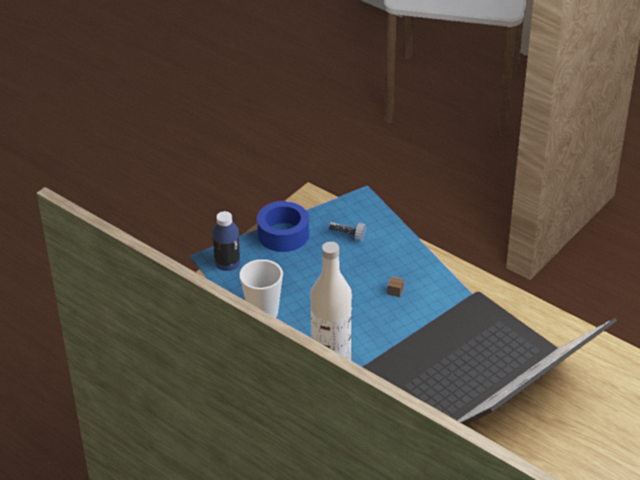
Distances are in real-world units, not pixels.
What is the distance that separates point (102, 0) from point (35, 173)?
40.48 inches

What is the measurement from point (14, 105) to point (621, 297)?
215.2cm

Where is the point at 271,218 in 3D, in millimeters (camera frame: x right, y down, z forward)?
(-104, -46, 3121)

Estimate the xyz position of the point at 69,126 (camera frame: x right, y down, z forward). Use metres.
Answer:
(-0.841, -0.381, 4.881)

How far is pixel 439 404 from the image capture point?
8.975 feet

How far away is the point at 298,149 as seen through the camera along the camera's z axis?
15.666 ft

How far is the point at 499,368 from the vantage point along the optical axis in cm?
280.2

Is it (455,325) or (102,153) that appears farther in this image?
(102,153)

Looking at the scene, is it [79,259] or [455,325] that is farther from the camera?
[455,325]

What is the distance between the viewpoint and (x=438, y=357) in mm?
2826

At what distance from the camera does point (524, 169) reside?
4.062 m

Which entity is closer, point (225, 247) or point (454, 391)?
point (454, 391)

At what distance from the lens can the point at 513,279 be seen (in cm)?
430.3

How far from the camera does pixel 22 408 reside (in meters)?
3.946

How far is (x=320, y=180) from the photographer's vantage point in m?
4.655

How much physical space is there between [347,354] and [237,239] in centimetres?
37.4

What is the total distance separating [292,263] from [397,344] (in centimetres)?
32.6
